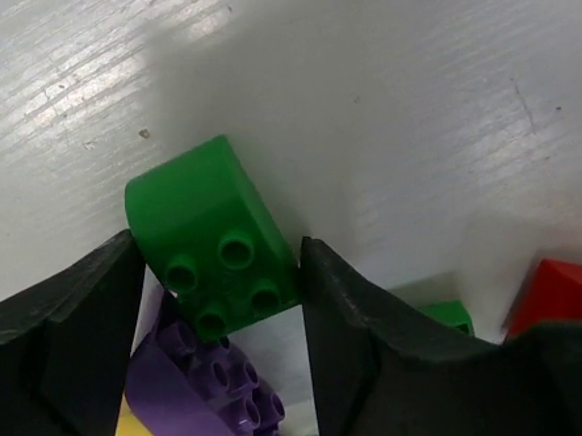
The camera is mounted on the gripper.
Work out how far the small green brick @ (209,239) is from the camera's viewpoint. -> approx. 13 cm
